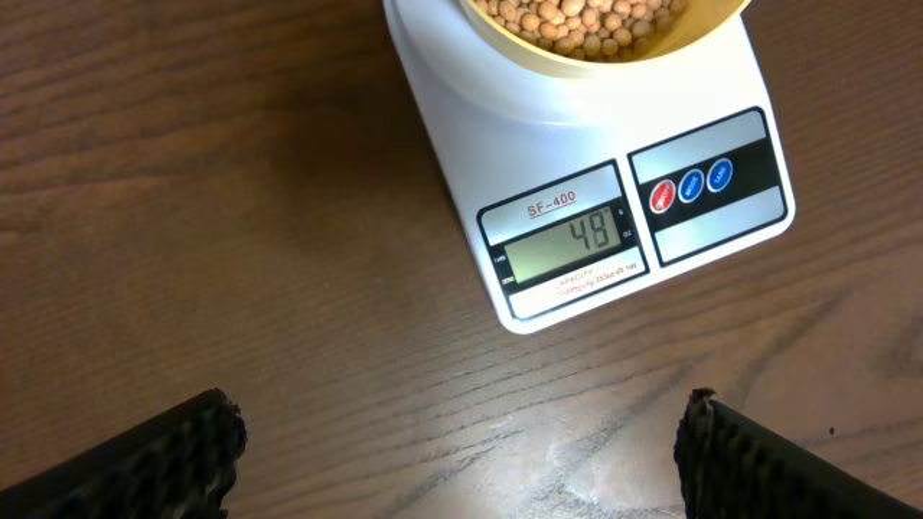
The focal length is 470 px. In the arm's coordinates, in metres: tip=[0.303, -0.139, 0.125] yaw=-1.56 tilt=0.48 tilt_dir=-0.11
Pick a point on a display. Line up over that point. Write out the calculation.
Display: pixel (579, 238)
Where the gripper would land: (446, 334)
Error right in the image ≈ 0.059 m
Error up in the image ≈ 0.046 m
Image right, in the arm's axes = (cos(yaw), sin(yaw)) = (cos(-1.56), sin(-1.56)) = (0.011, -1.000)
Image up, in the arm's axes = (-sin(yaw), cos(yaw)) = (1.000, 0.011)
Move = error right * image right + error up * image up = 0.059 * (0.011, -1.000) + 0.046 * (1.000, 0.011) = (0.047, -0.058) m
Target = tip + move = (0.303, -0.139) + (0.047, -0.058) = (0.350, -0.197) m
Distance to move = sqrt(0.047^2 + (-0.058)^2) = 0.075 m
Already lined up (within 0.02 m)? 0.075 >= 0.02, so no
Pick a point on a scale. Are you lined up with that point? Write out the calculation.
Scale: pixel (616, 173)
Where the gripper would land: (446, 334)
Error right in the image ≈ 0.075 m
Error up in the image ≈ 0.075 m
Image right, in the arm's axes = (cos(yaw), sin(yaw)) = (cos(-1.56), sin(-1.56)) = (0.011, -1.000)
Image up, in the arm's axes = (-sin(yaw), cos(yaw)) = (1.000, 0.011)
Move = error right * image right + error up * image up = 0.075 * (0.011, -1.000) + 0.075 * (1.000, 0.011) = (0.076, -0.074) m
Target = tip + move = (0.303, -0.139) + (0.076, -0.074) = (0.379, -0.213) m
Distance to move = sqrt(0.076^2 + (-0.074)^2) = 0.106 m
Lined up (within 0.02 m)? 0.106 >= 0.02, so no
